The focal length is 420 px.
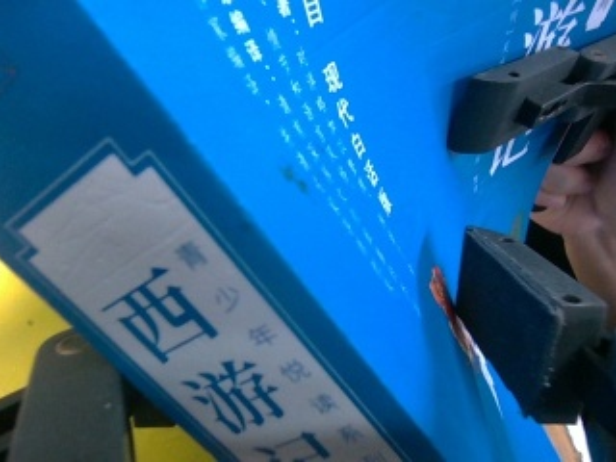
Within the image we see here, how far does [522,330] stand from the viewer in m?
0.08

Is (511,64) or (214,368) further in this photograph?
(511,64)

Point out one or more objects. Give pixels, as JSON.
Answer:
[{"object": "book", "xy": [278, 193]}]

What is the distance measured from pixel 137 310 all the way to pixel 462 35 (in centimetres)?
10.2

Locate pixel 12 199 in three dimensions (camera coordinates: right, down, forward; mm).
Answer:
(-39, -4, 53)

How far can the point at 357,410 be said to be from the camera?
7.2 centimetres

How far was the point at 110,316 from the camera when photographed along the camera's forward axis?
6.2 cm

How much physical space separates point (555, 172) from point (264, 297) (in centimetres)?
17.5

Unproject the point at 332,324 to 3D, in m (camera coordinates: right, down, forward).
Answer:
(0.004, 0.014, 0.063)

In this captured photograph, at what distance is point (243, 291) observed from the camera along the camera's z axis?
5.9cm

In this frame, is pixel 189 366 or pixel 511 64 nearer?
pixel 189 366

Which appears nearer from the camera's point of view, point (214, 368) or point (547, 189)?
point (214, 368)

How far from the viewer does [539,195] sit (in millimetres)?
203

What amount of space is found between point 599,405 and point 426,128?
0.230ft

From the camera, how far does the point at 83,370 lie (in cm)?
6.3

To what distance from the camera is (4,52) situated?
0.146ft

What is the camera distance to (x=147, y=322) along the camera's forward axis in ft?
0.21

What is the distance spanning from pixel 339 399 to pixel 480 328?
0.04m
